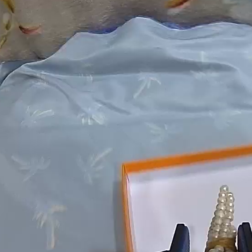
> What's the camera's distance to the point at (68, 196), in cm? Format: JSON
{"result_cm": 28.8}
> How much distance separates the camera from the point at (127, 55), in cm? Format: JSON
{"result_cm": 39.3}
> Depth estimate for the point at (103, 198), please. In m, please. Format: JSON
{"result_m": 0.280}
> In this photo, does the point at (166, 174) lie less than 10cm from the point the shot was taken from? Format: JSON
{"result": false}
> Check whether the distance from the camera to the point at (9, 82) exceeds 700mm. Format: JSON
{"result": false}
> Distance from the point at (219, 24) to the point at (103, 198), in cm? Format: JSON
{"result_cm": 31.6}
